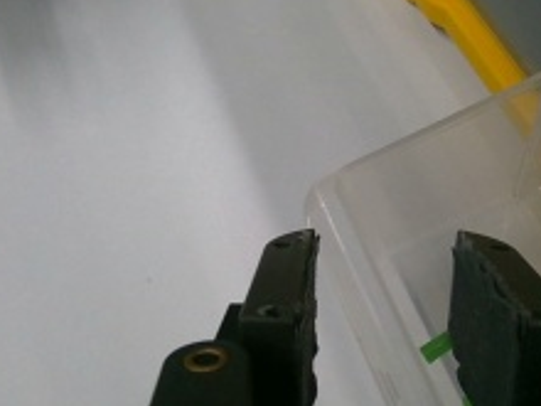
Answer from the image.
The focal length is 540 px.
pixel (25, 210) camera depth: 12in.
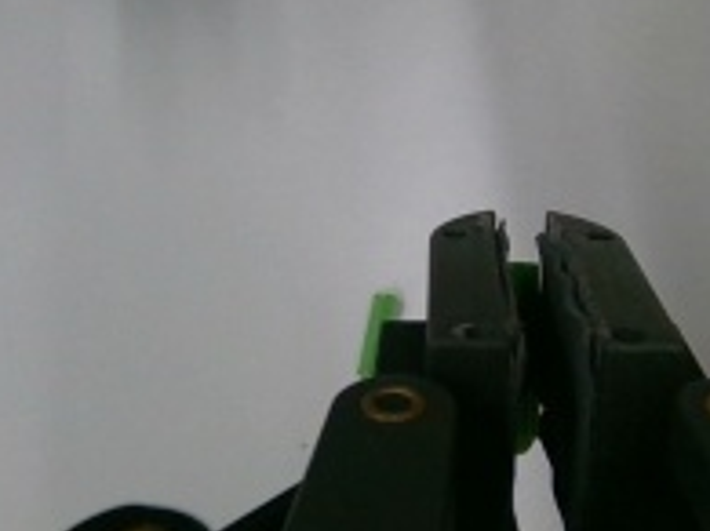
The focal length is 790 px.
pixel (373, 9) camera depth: 10in.
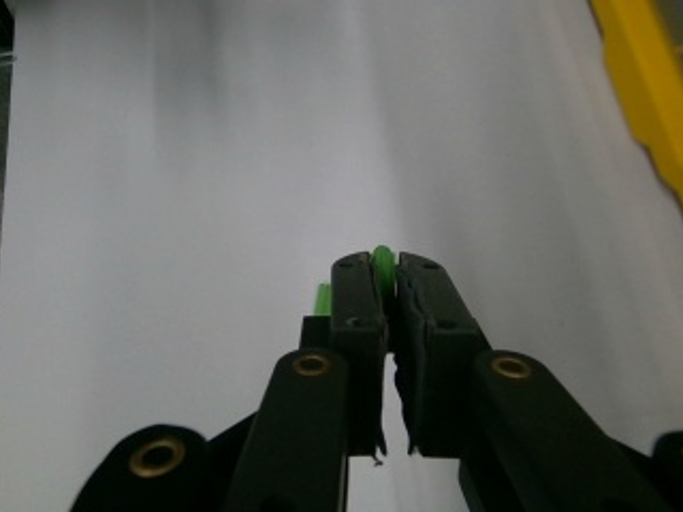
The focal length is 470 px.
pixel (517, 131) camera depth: 9in.
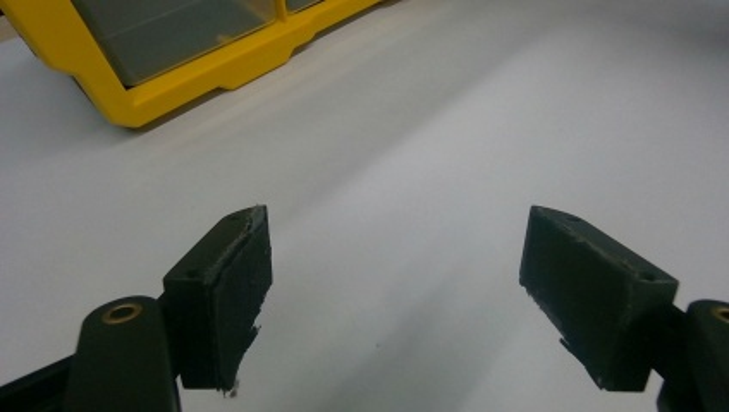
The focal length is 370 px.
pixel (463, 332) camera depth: 7in.
